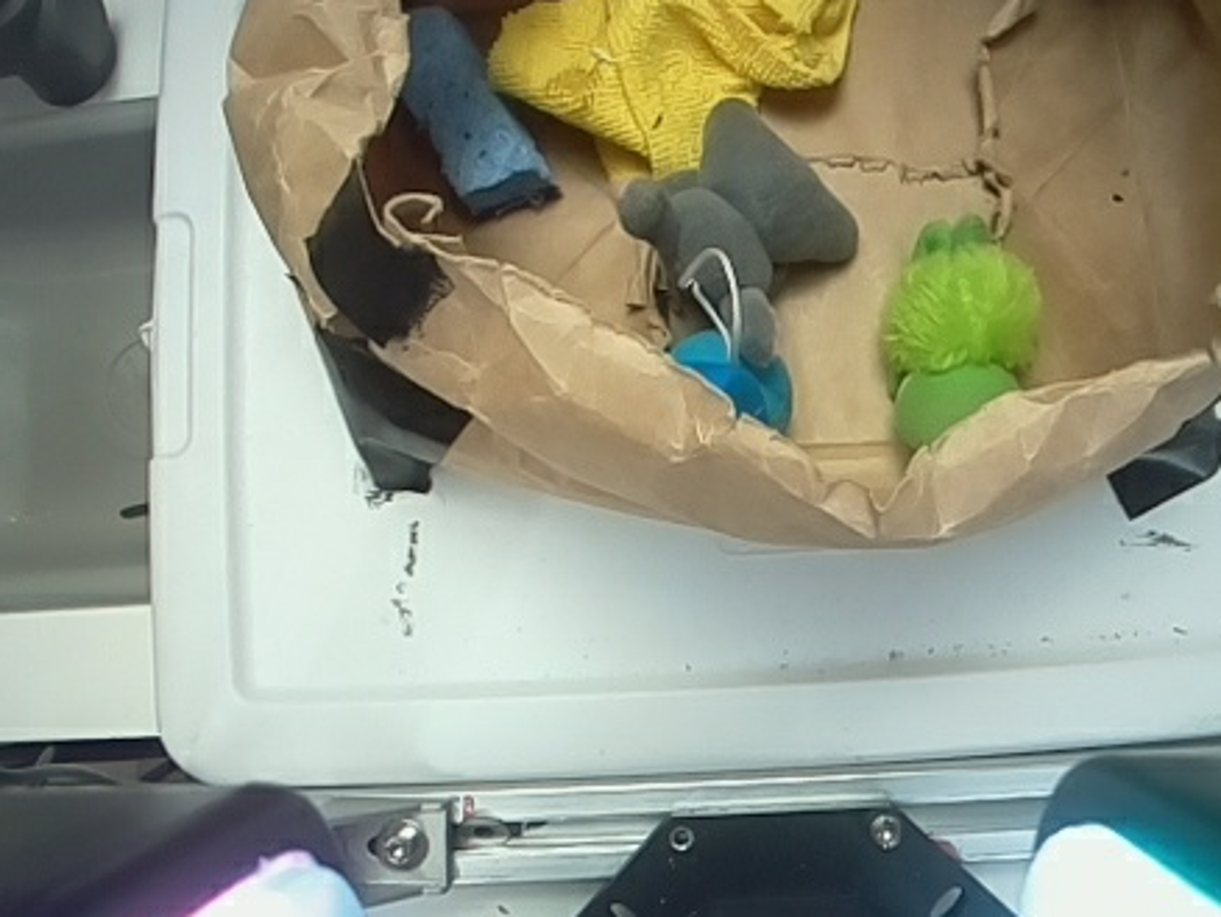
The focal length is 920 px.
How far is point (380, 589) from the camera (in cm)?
28.6
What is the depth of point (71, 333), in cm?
37.4
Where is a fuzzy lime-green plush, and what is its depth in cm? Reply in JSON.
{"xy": [965, 307], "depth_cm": 24.7}
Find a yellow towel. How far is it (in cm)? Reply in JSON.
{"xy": [737, 9], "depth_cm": 26.5}
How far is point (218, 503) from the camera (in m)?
0.290
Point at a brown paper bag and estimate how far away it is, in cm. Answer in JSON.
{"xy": [1122, 121], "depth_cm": 28.5}
